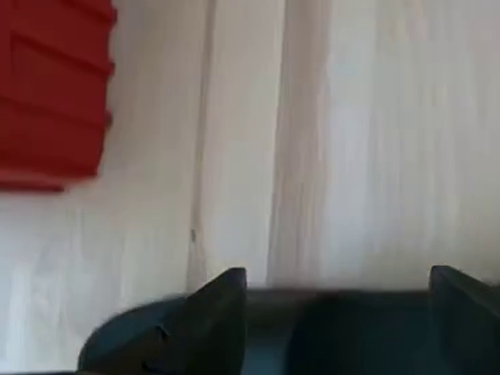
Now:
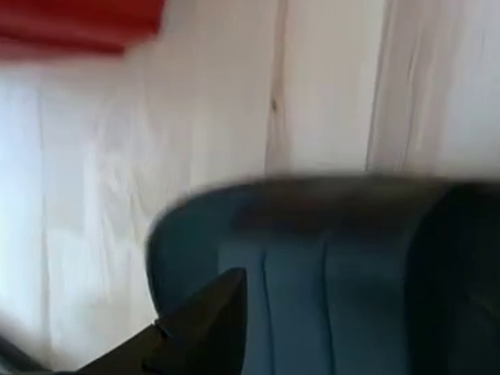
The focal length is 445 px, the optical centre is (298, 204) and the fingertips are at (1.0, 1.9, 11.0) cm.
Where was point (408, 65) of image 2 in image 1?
[293, 207]
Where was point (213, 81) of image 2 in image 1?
[142, 215]
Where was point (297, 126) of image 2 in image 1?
[212, 253]
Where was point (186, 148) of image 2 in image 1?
[117, 270]
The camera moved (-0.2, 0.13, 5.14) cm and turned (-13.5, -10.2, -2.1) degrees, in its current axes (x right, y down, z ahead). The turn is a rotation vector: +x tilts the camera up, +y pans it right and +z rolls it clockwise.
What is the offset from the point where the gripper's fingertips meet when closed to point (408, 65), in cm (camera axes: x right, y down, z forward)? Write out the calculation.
Same point in image 1: (293, 207)
Lens distortion: small
Without the rotation = (293, 207) rotated by (13.5, 10.2, 2.1) degrees = (376, 101)
Shift in y = 101 - 65 = 36 px
Pixels from centre = 101 - 204 = -103 px
Depth = (focal length * move down - pixels from centre * move ahead) / shift = (445 * 0.13 - (-103) * 5.14) / 36 = (57.85 - (-529.42)) / 36 = 587.27 / 36 = 16.3 cm
Right of the camera = (x - centre x) * depth / focal length = (408 - 298) * 16.3 / 445 = 4.0 cm
Down from the camera = (y - centre y) * depth / focal length = (65 - 204) * 16.3 / 445 = -5.1 cm
From the fingertips = (right, down, depth) - fingertips = (4.0, -5.1, 16.3) - (1.0, 1.9, 11.0) = (3.0, -7.0, 5.3) cm
Between the fingers? no
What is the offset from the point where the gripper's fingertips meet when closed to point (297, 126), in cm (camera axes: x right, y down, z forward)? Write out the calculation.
Same point in image 1: (212, 253)
Lens distortion: small
Without the rotation = (212, 253) rotated by (13.5, 10.2, 2.1) degrees = (293, 146)
Shift in y = 146 - 126 = 20 px
Pixels from centre = 146 - 204 = -58 px
Depth = (focal length * move down - pixels from centre * move ahead) / shift = (445 * 0.13 - (-58) * 5.14) / 20 = (57.85 - (-298.12)) / 20 = 355.97 / 20 = 17.8 cm
Right of the camera = (x - centre x) * depth / focal length = (297 - 298) * 17.8 / 445 = 0.0 cm
Down from the camera = (y - centre y) * depth / focal length = (126 - 204) * 17.8 / 445 = -3.1 cm
From the fingertips = (right, down, depth) - fingertips = (0.0, -3.1, 17.8) - (1.0, 1.9, 11.0) = (-1.0, -5.0, 6.8) cm
Between the fingers? no
